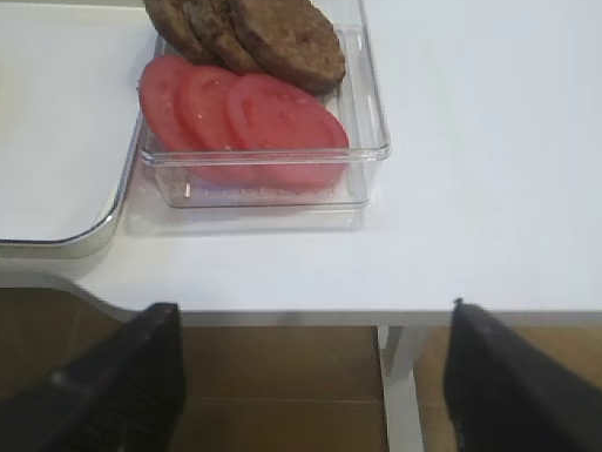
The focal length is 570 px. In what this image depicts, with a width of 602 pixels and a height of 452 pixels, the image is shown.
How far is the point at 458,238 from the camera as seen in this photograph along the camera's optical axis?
333 millimetres

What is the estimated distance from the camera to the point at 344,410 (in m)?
1.24

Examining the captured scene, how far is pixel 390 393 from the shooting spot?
1.24 m

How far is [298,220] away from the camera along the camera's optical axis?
33.8 centimetres

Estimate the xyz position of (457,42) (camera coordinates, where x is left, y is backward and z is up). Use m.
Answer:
(-0.122, -0.448, 0.144)

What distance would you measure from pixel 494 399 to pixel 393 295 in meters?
0.22

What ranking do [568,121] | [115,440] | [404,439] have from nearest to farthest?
[115,440] → [568,121] → [404,439]

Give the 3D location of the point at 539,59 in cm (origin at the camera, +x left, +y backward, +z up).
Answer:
(-18.3, -43.8, 12.8)

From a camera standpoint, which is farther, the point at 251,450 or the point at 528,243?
the point at 251,450

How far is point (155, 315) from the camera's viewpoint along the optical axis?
0.11 m

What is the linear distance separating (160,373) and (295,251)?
0.22m

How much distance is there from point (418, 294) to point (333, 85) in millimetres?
159

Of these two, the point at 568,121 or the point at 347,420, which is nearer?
the point at 568,121

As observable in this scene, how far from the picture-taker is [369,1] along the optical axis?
47.9 cm

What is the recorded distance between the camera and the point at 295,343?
133.8cm

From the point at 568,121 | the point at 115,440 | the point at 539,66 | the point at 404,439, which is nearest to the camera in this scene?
the point at 115,440

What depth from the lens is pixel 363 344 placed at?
1336 millimetres

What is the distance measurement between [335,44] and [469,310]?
0.33 meters

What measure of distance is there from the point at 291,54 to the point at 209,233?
5.01 inches

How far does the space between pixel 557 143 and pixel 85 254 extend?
0.30 m

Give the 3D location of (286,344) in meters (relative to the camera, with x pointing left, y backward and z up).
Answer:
(0.033, -1.335, -0.276)

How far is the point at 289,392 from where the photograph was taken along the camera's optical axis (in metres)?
1.26

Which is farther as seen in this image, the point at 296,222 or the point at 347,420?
the point at 347,420
